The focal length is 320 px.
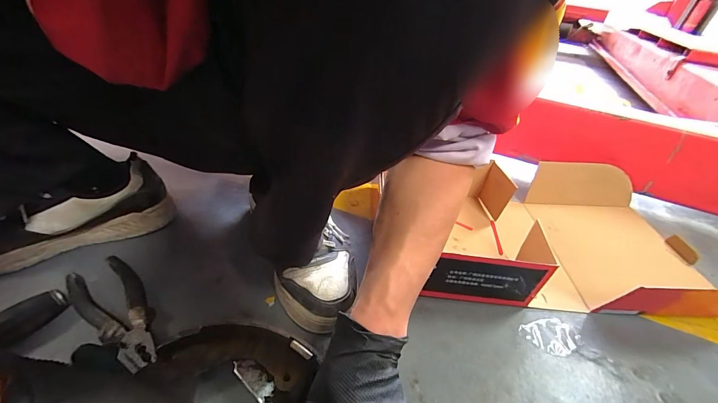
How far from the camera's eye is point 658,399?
369 mm

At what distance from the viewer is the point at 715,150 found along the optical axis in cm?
60.5

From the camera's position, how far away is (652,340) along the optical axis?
17.22 inches

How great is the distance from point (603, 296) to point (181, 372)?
556mm

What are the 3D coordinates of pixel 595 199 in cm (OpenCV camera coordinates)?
(49.0, -0.3, 65.3)

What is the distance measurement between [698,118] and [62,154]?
1411mm

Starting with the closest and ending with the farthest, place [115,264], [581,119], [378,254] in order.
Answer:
[378,254] < [115,264] < [581,119]

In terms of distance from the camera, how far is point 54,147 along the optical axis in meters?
0.364

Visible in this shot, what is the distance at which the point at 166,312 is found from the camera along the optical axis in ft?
1.272

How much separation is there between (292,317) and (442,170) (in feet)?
0.815

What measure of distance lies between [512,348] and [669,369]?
0.667 ft

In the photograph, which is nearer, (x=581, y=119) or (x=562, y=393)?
(x=562, y=393)

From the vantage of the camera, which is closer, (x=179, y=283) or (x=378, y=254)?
(x=378, y=254)

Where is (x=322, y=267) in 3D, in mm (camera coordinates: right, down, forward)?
(-45, 84, 397)

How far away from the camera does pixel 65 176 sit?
378mm

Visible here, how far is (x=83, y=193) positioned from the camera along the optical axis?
395 mm

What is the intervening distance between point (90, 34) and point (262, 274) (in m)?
0.332

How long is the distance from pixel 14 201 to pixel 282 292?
314mm

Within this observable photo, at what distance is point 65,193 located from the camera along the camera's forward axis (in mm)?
384

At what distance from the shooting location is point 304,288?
37.7 centimetres

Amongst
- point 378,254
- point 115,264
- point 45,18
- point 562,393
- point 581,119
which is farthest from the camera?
point 581,119

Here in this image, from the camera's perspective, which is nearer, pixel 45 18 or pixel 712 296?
pixel 45 18

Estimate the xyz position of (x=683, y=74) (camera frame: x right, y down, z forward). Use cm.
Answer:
(106.3, -41.8, 103.4)
